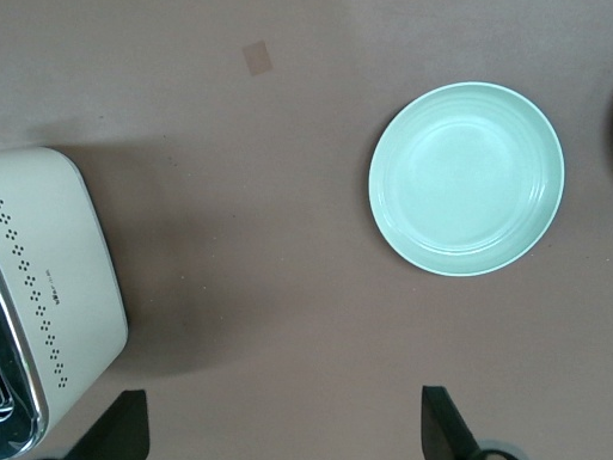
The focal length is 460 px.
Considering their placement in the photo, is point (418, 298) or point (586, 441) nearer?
point (418, 298)

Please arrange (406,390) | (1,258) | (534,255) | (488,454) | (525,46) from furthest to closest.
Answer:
(406,390) > (534,255) > (525,46) > (1,258) > (488,454)

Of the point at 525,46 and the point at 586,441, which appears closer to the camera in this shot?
the point at 525,46

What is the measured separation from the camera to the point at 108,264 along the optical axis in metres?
0.50

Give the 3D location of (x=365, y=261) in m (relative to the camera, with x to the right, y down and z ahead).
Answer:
(0.065, 0.034, 0.515)

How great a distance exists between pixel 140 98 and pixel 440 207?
0.34 metres

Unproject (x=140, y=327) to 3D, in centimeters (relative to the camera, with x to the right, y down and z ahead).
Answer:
(-19.4, 11.4, 54.6)

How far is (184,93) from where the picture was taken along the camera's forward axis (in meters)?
0.48

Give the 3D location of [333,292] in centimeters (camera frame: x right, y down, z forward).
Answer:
(3.1, 7.0, 52.5)

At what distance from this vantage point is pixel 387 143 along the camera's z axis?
0.47 metres

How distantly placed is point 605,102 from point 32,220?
0.56m

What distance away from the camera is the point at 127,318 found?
0.54 metres

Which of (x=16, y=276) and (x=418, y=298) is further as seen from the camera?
(x=418, y=298)

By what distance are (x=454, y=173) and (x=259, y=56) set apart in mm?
235

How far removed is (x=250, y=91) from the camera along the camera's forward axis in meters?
0.48

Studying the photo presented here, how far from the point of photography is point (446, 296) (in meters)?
0.52

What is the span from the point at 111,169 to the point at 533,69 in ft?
1.49

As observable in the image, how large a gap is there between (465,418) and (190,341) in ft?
1.13

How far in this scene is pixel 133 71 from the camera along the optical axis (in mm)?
477

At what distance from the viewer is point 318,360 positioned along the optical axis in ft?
1.79

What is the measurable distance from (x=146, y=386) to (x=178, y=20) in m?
0.42

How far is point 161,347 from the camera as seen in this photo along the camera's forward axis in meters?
0.55

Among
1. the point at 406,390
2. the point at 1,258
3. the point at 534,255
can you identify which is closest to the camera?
the point at 1,258
